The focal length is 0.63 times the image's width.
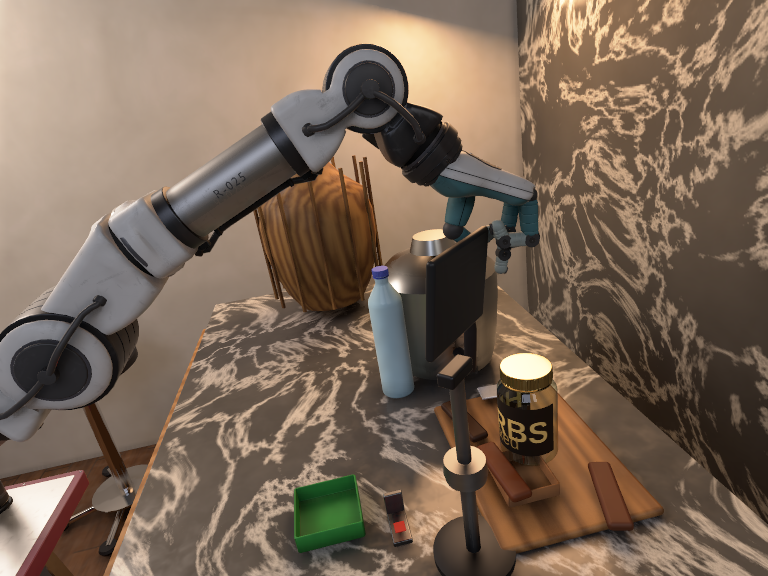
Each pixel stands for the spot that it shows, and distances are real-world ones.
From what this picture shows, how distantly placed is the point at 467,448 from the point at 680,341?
114.3 centimetres

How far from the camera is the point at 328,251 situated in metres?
1.294

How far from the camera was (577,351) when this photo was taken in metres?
2.075

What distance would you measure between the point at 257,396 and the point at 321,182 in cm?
57.4

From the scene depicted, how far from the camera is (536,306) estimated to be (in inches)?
94.62

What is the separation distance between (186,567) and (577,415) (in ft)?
2.220

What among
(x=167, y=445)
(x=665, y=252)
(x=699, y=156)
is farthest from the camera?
(x=665, y=252)

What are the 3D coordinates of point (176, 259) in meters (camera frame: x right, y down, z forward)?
(-0.187, -0.026, 0.441)

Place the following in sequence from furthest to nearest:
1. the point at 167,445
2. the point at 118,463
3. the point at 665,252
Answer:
1. the point at 118,463
2. the point at 665,252
3. the point at 167,445

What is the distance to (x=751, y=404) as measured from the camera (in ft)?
4.009

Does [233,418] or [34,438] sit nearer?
[233,418]

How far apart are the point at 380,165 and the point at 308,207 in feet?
3.120

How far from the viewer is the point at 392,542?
2.291 ft

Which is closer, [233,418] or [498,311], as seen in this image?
[233,418]

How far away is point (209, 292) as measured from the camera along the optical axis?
2200 millimetres

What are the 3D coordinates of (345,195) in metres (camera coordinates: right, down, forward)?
(-0.100, -0.240, 1.265)

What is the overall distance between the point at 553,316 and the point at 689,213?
99.4 cm

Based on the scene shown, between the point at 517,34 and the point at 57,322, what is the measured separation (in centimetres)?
212.1

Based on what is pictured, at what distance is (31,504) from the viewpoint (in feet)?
2.847

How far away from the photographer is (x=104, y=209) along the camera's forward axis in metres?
2.005

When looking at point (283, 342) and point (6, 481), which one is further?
point (6, 481)

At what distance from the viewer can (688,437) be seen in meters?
1.481

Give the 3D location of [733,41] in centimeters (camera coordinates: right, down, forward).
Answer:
(76.9, -54.2, 107.4)
